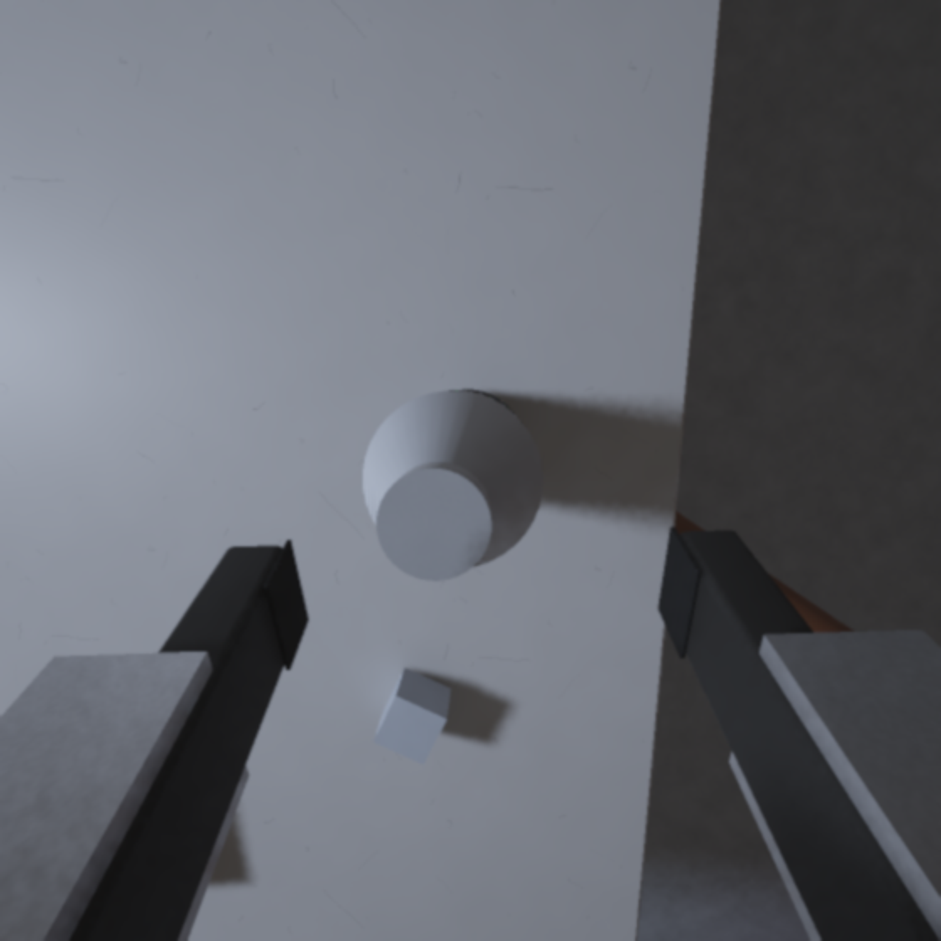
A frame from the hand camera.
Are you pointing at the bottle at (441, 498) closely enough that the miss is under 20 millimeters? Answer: Yep
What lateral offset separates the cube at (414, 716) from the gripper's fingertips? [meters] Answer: 0.037 meters to the left
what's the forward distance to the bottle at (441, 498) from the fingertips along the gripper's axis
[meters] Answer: 0.033 meters
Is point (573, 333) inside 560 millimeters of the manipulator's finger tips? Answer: Yep
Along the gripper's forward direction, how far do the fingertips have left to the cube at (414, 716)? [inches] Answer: 5.9 inches
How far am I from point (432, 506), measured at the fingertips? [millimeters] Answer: 34 millimeters
